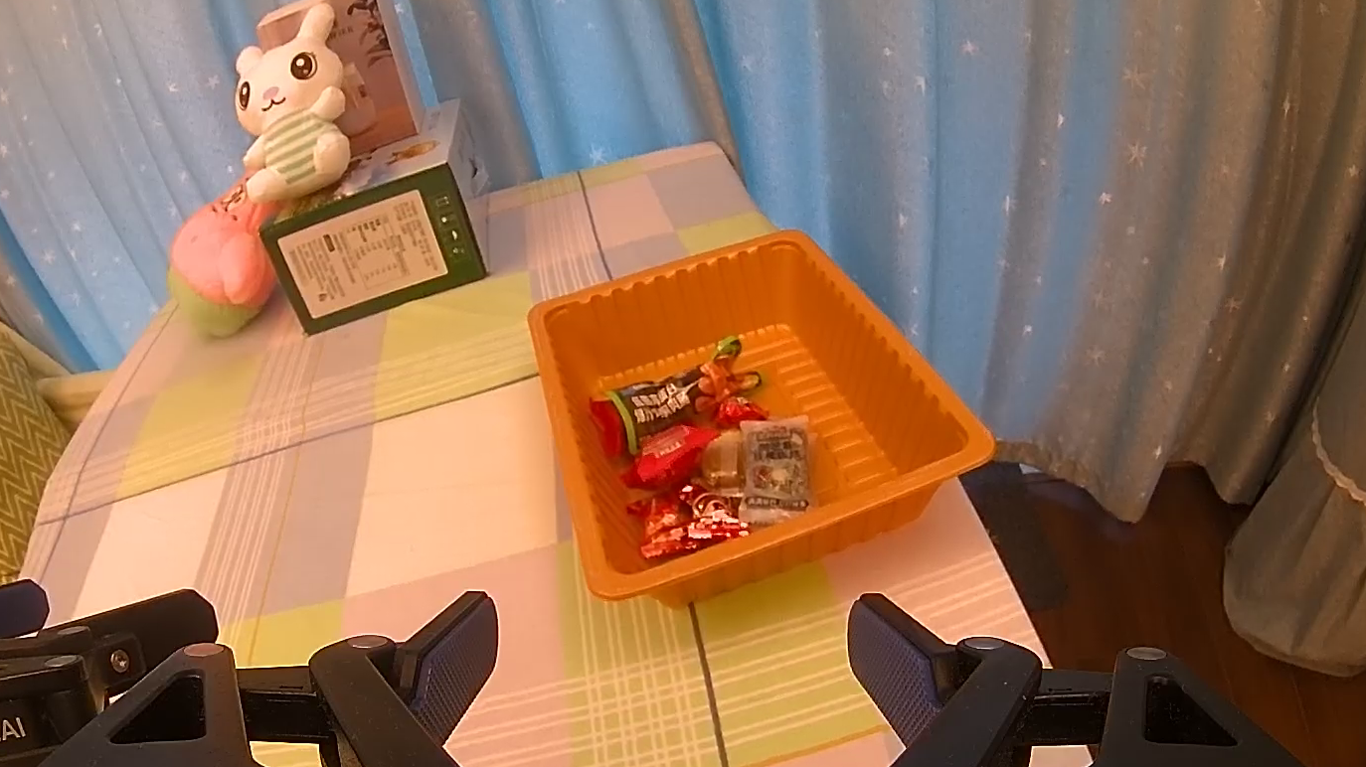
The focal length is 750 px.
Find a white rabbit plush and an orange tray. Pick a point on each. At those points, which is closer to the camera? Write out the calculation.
White rabbit plush: pixel (290, 101), depth ≈ 60.3 cm
Orange tray: pixel (893, 433), depth ≈ 44.5 cm
Compare the depths: 44.5 < 60.3
Answer: orange tray
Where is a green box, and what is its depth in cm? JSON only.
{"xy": [402, 231], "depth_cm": 66.8}
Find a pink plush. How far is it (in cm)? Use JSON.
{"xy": [219, 267], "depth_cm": 68.9}
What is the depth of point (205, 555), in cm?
49.8
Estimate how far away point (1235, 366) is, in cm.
107.4
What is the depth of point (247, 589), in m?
0.467
